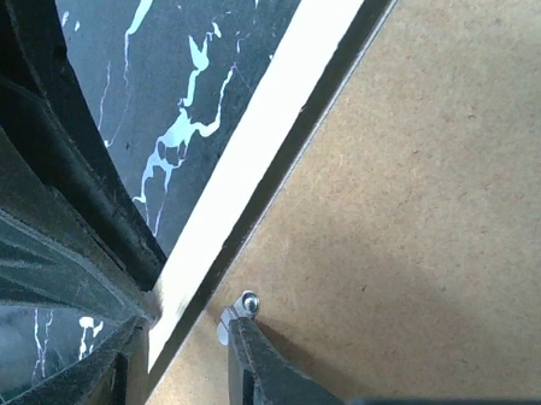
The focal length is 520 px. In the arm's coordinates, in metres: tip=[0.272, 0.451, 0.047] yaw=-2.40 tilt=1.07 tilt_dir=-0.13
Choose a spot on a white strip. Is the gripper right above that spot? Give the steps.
White strip: at (239, 160)
Spot straight below the gripper: (224, 319)
Error right in the picture ≈ 0.016 m
Error up in the picture ≈ 0.046 m
Picture right, in the arm's axes = (cos(yaw), sin(yaw)) = (cos(-2.40), sin(-2.40)) = (-0.737, -0.675)
Picture up, in the arm's axes = (-sin(yaw), cos(yaw)) = (0.675, -0.737)
Move = error right · picture right + error up · picture up = 0.016 · (-0.737, -0.675) + 0.046 · (0.675, -0.737) = (0.019, -0.045) m
Target = tip + move = (0.272, 0.451) + (0.019, -0.045) = (0.291, 0.406) m
Distance to move = √(0.019² + (-0.045)²) = 0.049 m
Lined up (within 0.02 m)? 0.049 ≥ 0.02, so no
